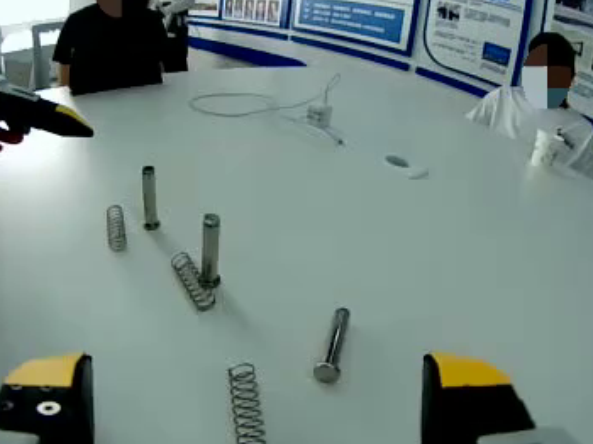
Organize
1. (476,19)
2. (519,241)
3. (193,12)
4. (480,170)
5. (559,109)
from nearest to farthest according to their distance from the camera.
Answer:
(519,241) → (480,170) → (559,109) → (476,19) → (193,12)

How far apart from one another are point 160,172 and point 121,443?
318mm

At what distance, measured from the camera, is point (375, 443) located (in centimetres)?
17.2

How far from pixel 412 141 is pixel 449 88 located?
1.718 metres

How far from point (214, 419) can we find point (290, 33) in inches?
125.05

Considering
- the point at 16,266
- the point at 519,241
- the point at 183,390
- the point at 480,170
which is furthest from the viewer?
the point at 480,170

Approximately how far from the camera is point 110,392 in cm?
16.9

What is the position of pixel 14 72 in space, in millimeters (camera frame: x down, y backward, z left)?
(-951, -1633, 1824)

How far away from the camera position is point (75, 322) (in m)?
0.201

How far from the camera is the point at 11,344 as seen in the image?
6.64 inches

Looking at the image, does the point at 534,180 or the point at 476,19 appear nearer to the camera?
the point at 534,180

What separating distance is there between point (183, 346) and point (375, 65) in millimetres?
2543

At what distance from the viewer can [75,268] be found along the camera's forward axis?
0.241 metres

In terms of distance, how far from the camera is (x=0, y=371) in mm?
150

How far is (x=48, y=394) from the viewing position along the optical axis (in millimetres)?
71

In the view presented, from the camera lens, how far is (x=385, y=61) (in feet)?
7.508

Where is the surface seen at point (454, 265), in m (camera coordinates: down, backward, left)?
(0.045, -0.327, -0.157)

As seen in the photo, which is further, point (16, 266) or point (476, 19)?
point (476, 19)

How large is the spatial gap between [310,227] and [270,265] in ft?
0.236

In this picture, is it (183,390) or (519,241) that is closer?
(183,390)

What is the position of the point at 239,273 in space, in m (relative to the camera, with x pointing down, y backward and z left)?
(0.041, -0.276, 0.044)

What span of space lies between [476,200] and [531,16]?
182.1 centimetres

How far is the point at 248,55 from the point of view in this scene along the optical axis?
3318 mm
